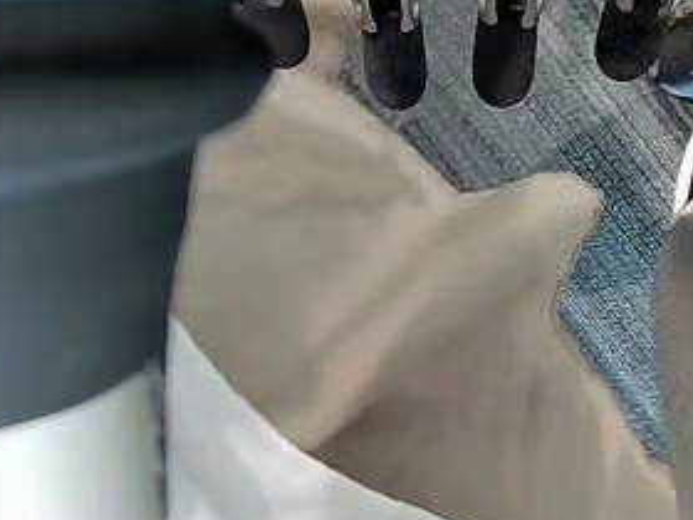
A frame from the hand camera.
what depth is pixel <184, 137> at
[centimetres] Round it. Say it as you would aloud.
five centimetres
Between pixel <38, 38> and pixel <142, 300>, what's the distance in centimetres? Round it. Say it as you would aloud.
two centimetres
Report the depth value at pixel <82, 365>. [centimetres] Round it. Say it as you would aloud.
six centimetres
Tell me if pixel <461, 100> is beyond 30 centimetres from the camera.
yes
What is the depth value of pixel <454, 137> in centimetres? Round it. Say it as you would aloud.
fifty-eight centimetres
